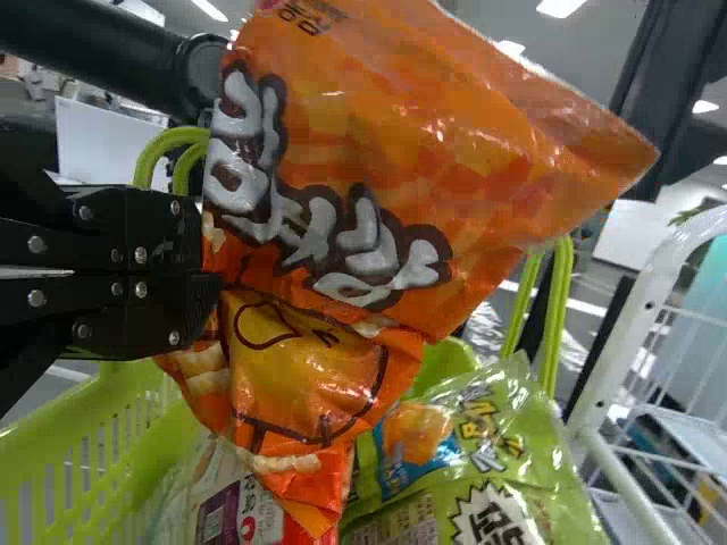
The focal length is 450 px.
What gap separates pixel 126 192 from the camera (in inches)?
5.04

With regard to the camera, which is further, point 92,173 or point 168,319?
point 92,173

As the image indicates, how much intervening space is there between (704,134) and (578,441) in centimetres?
163.8

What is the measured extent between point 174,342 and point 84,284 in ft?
0.126

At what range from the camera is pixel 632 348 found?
0.294 m

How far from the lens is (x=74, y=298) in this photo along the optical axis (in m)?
0.111

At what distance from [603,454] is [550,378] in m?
0.063

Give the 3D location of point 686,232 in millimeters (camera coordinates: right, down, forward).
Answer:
(201, -24, 280)

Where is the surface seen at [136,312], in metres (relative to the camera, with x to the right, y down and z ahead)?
(-0.068, 0.013, 0.132)

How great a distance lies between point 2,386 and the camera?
0.320ft

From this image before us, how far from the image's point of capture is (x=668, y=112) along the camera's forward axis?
4.921ft

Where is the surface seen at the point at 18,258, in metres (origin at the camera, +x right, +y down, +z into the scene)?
(-0.076, -0.003, 0.096)

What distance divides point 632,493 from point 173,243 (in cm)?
27.0

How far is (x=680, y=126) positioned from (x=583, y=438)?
1596 mm

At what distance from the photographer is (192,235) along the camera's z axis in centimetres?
16.4

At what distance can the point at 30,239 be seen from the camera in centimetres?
9.9

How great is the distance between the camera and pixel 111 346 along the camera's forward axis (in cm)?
12.5

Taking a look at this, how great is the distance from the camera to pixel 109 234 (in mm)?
123

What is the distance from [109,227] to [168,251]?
2.2 centimetres
